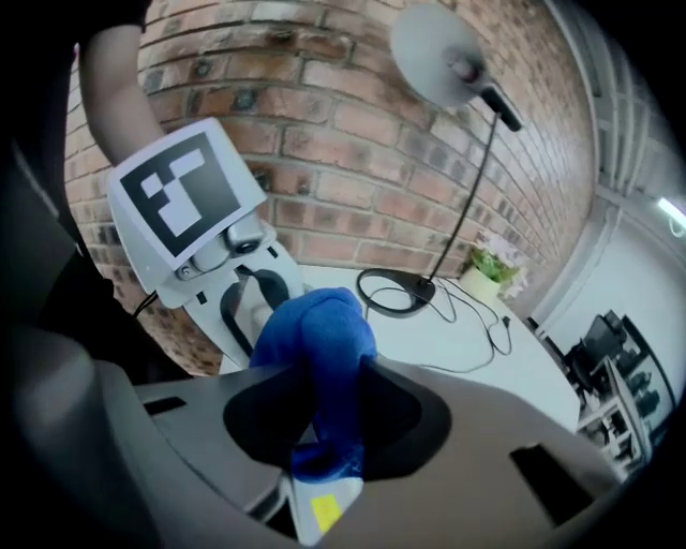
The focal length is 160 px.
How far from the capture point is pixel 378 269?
0.380m

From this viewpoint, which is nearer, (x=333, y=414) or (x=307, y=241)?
(x=333, y=414)

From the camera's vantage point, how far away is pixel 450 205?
337mm

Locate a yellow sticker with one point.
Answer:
(322,512)

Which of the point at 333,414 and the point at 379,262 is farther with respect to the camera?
the point at 379,262

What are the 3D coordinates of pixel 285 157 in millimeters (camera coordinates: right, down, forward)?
(-90, -189, 223)

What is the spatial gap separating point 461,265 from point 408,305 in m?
0.323

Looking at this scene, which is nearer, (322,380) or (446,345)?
(322,380)

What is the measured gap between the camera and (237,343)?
120 mm

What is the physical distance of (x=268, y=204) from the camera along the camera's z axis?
26.3 cm

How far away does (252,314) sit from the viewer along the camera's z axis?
20.9cm

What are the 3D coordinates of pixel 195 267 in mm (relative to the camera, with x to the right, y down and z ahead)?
(-100, -4, 89)

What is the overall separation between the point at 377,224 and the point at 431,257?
0.690 feet

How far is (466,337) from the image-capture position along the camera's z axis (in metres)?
0.270

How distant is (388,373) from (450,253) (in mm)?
485

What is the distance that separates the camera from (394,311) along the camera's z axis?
27.4 cm

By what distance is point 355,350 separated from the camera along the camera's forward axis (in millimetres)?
91

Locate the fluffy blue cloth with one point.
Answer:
(317, 327)

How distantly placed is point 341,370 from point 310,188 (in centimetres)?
27.7
